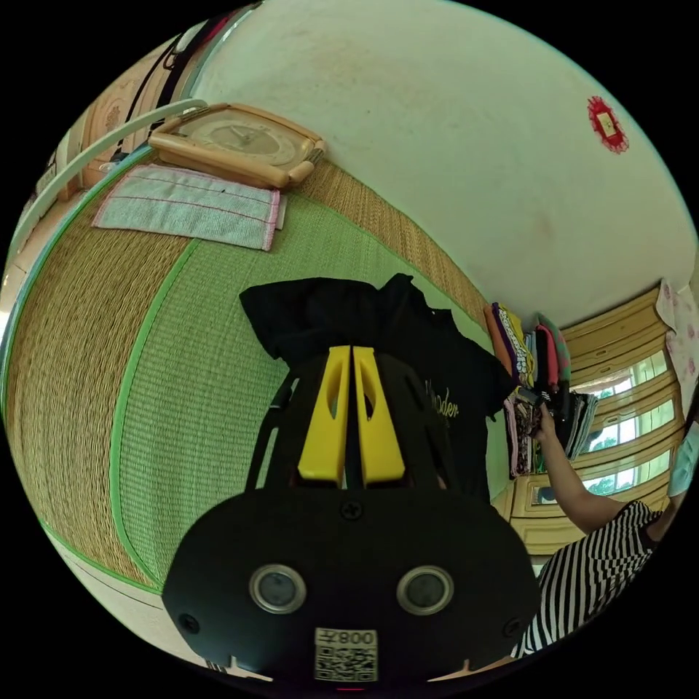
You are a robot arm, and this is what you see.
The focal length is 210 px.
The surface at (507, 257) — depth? 1.032 m
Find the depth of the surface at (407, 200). 0.852 m
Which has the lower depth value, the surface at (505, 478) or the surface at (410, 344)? The surface at (410, 344)
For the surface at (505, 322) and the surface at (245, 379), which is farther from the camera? The surface at (505, 322)
